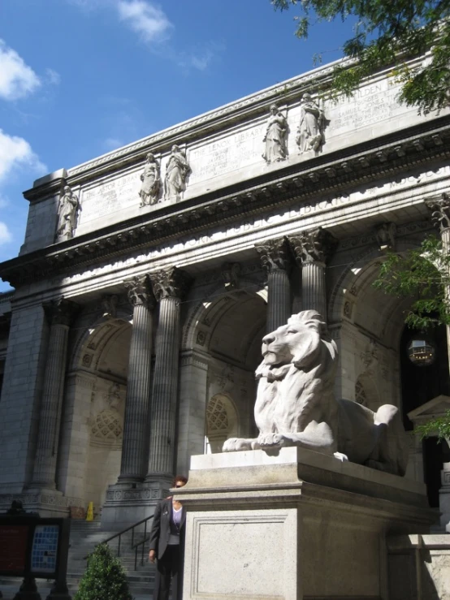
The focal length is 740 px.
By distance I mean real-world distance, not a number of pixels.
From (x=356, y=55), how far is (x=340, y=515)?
906 cm

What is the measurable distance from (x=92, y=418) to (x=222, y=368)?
6.13 m

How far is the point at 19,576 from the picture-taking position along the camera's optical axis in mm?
12539

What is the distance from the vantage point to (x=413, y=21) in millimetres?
11945

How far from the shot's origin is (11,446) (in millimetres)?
29109

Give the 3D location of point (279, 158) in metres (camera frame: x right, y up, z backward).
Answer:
(1.86, 4.81, -25.05)

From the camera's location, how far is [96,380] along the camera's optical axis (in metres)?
30.9

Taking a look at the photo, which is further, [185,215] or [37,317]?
[37,317]

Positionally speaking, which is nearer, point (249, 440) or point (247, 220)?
point (249, 440)

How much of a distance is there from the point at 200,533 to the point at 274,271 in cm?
1702

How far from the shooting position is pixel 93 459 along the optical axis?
30.8 metres

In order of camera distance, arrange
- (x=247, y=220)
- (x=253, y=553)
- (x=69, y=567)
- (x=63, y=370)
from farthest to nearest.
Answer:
1. (x=63, y=370)
2. (x=247, y=220)
3. (x=69, y=567)
4. (x=253, y=553)

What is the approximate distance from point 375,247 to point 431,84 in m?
11.2

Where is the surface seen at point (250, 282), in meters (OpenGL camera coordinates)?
(0.90, 0.60, -25.89)

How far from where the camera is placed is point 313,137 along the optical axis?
24469 mm

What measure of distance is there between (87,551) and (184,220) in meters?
11.6

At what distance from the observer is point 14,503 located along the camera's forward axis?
15492 millimetres

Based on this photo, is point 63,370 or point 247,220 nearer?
point 247,220

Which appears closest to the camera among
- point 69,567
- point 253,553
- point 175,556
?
point 253,553

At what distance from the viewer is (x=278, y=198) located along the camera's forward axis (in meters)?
24.2

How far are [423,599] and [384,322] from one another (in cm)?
1891

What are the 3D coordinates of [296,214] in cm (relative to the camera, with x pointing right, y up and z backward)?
(231, 277, -2392)

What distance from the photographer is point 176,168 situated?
28.1 meters
